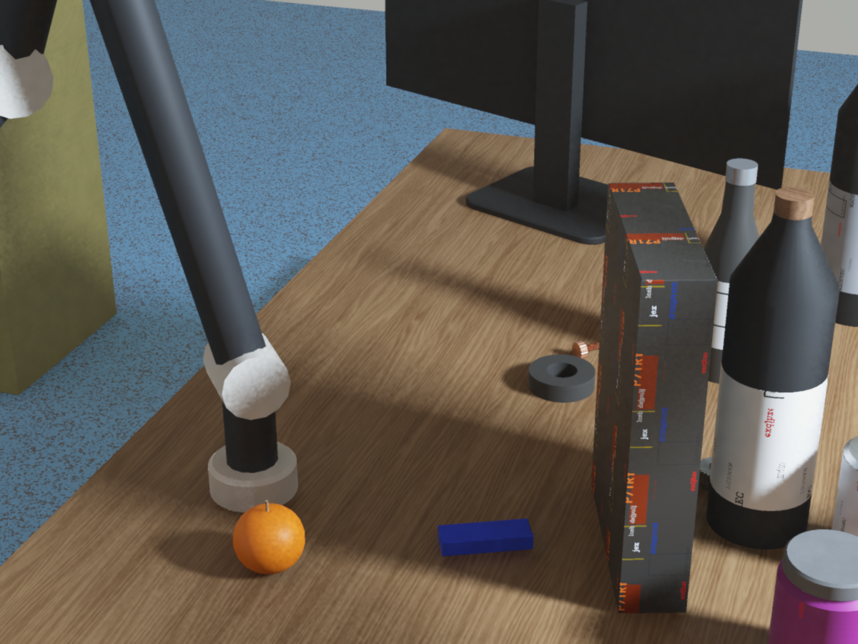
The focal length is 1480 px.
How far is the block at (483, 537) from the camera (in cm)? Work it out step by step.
Real size ~ 8.1 cm
Opposite edges: (438, 541), (532, 533)
Size in pixels = sqrt((532 - 438)**2 + (541 - 533)**2) = 94 px
Distance = focal length * real size / size in pixels = 1480 * 8.1 / 94 = 127.5 cm
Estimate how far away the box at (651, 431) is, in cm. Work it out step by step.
Real size ~ 35.1 cm
Opposite edges: (641, 612), (665, 182)
Size in pixels = sqrt((665 - 641)**2 + (612 - 182)**2) = 431 px
Distance = focal length * real size / size in pixels = 1480 * 35.1 / 431 = 120.5 cm
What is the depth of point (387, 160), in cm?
464.4
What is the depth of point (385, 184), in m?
4.462
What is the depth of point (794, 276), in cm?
117.1
